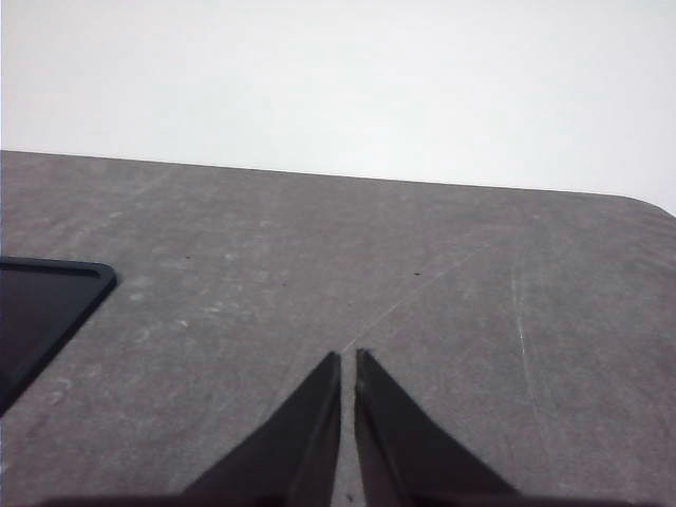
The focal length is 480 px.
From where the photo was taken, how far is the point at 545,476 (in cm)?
27.1

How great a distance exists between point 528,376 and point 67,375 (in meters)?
0.317

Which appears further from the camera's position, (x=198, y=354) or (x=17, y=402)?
(x=198, y=354)

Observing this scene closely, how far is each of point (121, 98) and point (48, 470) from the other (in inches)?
22.68

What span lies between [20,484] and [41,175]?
1.676 feet

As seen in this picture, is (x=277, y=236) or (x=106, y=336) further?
(x=277, y=236)

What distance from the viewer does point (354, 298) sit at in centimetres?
42.4

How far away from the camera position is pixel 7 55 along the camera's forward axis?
0.667 m

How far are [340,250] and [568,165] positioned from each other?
0.413 metres

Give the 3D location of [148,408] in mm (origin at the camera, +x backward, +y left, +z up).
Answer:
(-297, 123, -96)

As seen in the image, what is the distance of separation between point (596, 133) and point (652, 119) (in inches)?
2.98

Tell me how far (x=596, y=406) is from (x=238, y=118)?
579mm

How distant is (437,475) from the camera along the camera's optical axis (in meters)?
0.071

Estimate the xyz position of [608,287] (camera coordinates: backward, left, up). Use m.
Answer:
(-0.475, -0.259, -0.035)

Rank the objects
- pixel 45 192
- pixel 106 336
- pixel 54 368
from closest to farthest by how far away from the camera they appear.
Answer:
1. pixel 54 368
2. pixel 106 336
3. pixel 45 192

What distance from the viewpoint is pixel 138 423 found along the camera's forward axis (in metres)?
0.286

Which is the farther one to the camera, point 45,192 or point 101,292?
point 45,192

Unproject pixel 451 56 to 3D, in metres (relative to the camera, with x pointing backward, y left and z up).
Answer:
(-0.648, -0.141, 0.265)

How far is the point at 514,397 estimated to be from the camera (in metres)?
0.327

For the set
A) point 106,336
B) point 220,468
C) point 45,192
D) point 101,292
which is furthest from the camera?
point 45,192

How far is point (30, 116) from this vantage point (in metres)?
0.707

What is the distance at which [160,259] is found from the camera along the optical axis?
46.3cm

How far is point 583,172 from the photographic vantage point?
71.6 cm
